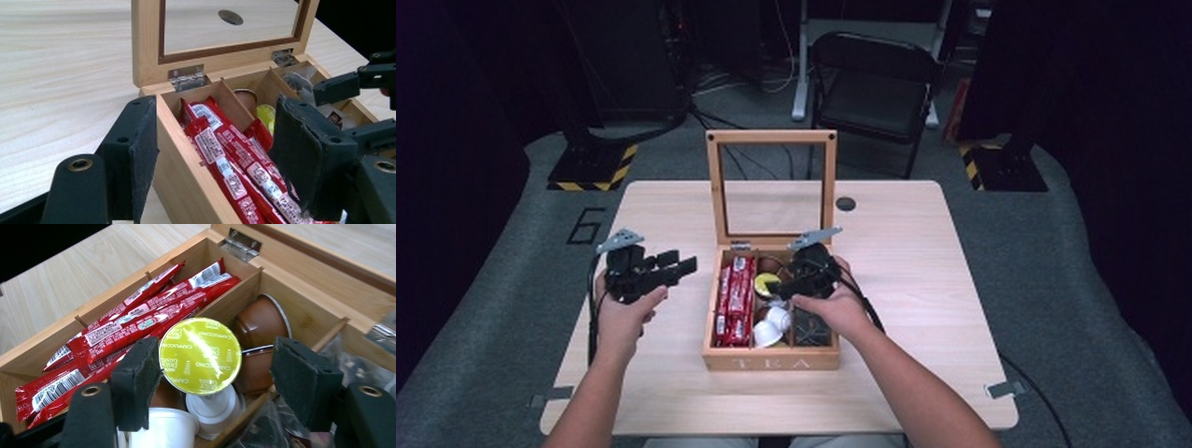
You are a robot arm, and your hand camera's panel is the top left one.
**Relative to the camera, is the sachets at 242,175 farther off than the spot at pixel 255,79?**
no

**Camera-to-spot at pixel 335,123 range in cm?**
29.4 cm

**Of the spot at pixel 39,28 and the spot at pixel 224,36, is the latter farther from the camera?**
no

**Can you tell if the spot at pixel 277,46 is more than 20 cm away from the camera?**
yes

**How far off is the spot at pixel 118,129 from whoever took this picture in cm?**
8.1 cm

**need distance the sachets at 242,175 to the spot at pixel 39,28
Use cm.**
30.3 cm

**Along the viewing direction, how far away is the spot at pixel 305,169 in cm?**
8.1 cm

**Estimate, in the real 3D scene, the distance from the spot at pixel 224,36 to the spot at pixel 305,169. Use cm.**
20.6 cm

